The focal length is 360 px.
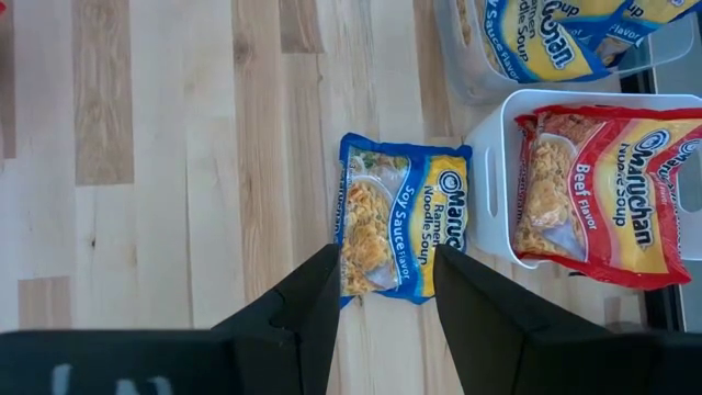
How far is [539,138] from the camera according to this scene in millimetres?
301

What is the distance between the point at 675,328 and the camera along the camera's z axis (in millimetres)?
352

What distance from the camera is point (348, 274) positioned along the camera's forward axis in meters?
0.302

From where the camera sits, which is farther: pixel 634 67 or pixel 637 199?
pixel 634 67

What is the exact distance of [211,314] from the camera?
1.007ft

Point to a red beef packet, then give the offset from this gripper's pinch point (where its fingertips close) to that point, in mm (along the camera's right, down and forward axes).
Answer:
[598, 203], offset (177, -17, 161)

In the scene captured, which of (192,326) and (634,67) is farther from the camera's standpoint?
(634,67)

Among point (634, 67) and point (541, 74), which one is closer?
point (541, 74)

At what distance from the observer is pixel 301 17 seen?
0.337 meters

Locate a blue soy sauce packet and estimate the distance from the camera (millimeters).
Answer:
(400, 229), 304 millimeters

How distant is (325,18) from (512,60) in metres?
0.177

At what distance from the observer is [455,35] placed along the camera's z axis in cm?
35.2

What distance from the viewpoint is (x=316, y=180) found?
329 millimetres

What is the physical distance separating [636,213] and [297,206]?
0.272 meters

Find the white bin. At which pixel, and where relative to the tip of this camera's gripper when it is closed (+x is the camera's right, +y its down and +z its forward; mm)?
[496, 165], offset (102, -47, 170)

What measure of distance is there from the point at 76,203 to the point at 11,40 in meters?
0.147

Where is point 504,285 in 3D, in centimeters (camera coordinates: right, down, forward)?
(3.2, 1.8, 7.6)

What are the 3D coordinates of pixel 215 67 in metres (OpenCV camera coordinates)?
(-0.126, -0.122, 0.321)

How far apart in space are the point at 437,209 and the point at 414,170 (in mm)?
39

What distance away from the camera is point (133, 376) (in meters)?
0.036
